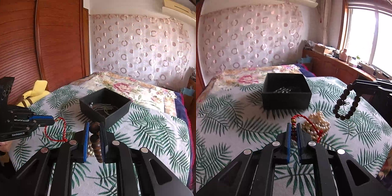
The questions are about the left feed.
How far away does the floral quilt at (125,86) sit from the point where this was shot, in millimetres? Roughly 1199 millimetres.
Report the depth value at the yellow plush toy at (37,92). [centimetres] Roughly 61.4 centimetres.
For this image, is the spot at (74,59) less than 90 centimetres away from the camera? Nope.
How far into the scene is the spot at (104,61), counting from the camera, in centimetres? Roughly 217.6 centimetres.
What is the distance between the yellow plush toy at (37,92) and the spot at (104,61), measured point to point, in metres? Roughly 1.897 metres.
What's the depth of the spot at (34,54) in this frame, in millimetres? Roughly 701 millimetres.
